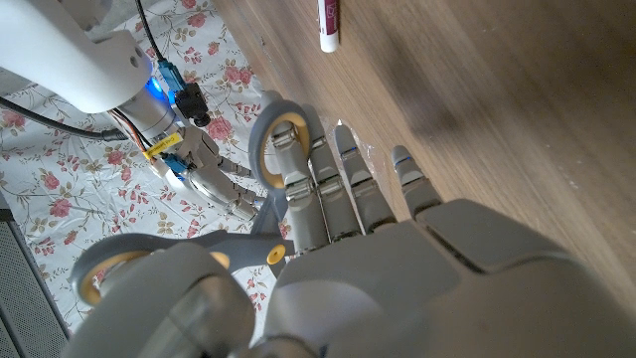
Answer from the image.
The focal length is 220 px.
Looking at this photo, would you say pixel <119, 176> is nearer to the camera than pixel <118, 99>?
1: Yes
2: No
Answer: 2
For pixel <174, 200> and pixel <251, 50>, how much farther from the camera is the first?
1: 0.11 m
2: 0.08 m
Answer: 1
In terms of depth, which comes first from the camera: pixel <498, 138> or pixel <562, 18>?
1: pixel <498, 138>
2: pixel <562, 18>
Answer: 2
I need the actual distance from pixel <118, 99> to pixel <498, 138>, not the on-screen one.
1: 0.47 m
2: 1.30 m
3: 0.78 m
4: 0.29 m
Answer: 4
